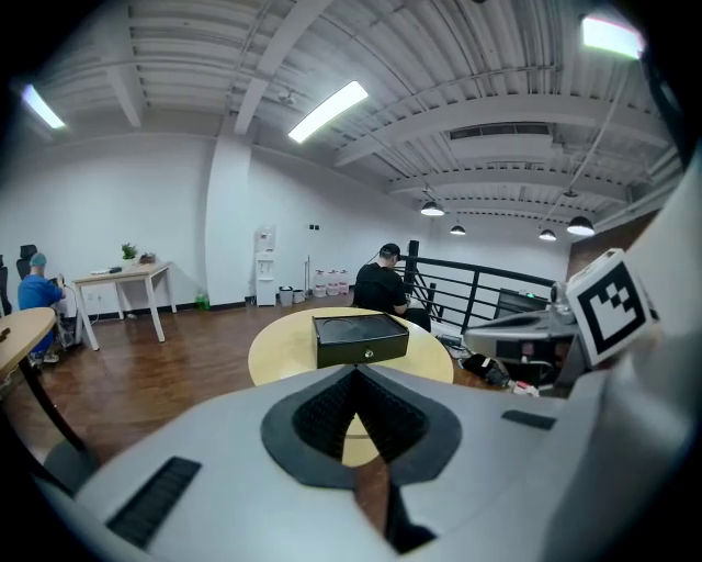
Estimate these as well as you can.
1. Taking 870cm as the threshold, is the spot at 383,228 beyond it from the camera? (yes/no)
no
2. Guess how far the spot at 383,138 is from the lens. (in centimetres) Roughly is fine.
203cm
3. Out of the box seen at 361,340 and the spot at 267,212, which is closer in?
the box seen at 361,340
